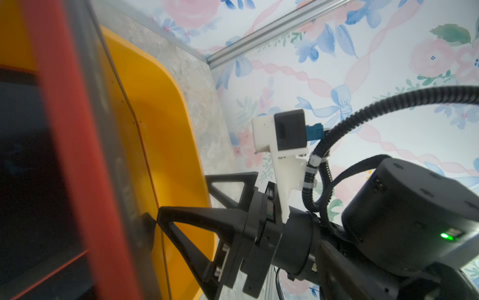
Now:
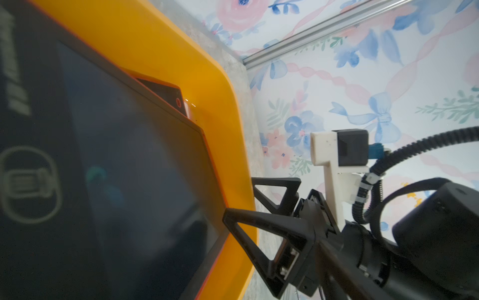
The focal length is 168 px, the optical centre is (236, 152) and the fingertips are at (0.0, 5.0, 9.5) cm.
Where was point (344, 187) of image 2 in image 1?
[290, 173]
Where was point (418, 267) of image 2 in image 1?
[363, 251]
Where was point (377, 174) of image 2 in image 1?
[319, 155]
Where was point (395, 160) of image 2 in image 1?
[334, 138]
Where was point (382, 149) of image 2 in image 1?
[322, 128]
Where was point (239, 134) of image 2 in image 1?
[187, 127]
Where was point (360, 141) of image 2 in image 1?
[297, 121]
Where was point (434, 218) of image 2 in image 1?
[374, 197]
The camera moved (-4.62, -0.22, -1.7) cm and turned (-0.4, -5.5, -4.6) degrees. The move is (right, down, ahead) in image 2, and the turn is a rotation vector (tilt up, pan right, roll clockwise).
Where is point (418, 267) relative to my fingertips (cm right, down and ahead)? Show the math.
Same point in image 1: (363, 251)
Lens distortion: small
Corrected for the turn = (363, 251) rotated by (0.4, 5.5, 4.6) degrees = (380, 269)
Disparity in x = 380 - 418 = -38 px
Pixels from centre = 380 - 236 = 144 px
Depth = (focal length × move right - pixels from centre × move ahead) / disparity = (168 × (-4.62) - 144 × (-1.7)) / (-38) = (-776.16 - (-244.8)) / (-38) = -531.36 / (-38) = 14.0 cm
Right of the camera ≈ 15.3 cm
Down from the camera ≈ 8.9 cm
From the fingertips = (right, down, depth) - fingertips = (15.3, 8.9, 14.0) - (0.0, 5.0, 9.5) = (15.3, 3.9, 4.5) cm
If I closed now, would that point be between the fingertips? no
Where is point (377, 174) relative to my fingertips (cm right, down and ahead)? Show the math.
Same point in image 1: (319, 155)
Lens distortion: small
Corrected for the turn = (319, 155) rotated by (0.4, 5.5, 4.6) degrees = (340, 162)
Disparity in x = 340 - 377 = -37 px
Pixels from centre = 340 - 236 = 104 px
Depth = (focal length × move right - pixels from centre × move ahead) / disparity = (168 × (-4.62) - 104 × (-1.7)) / (-37) = (-776.16 - (-176.8)) / (-37) = -599.36 / (-37) = 16.2 cm
Right of the camera ≈ 13.6 cm
Down from the camera ≈ 1.9 cm
From the fingertips = (right, down, depth) - fingertips = (13.6, 1.9, 16.2) - (0.0, 5.0, 9.5) = (13.6, -3.1, 6.7) cm
If I closed now, would that point be between the fingertips? no
